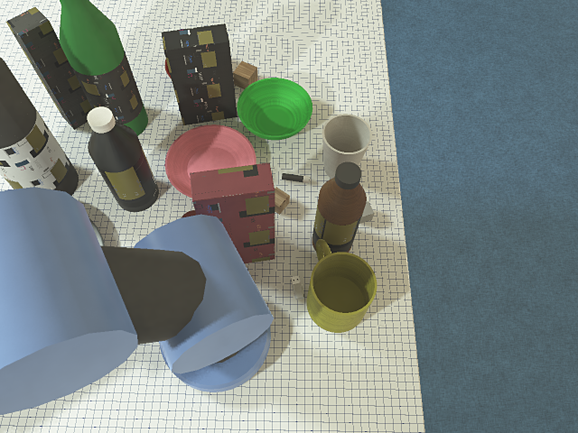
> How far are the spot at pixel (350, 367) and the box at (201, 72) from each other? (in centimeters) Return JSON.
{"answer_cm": 46.9}
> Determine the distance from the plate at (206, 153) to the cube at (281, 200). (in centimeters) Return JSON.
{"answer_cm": 15.7}
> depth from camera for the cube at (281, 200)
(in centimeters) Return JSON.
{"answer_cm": 74.3}
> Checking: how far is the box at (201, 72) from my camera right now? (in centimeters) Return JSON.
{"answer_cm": 73.6}
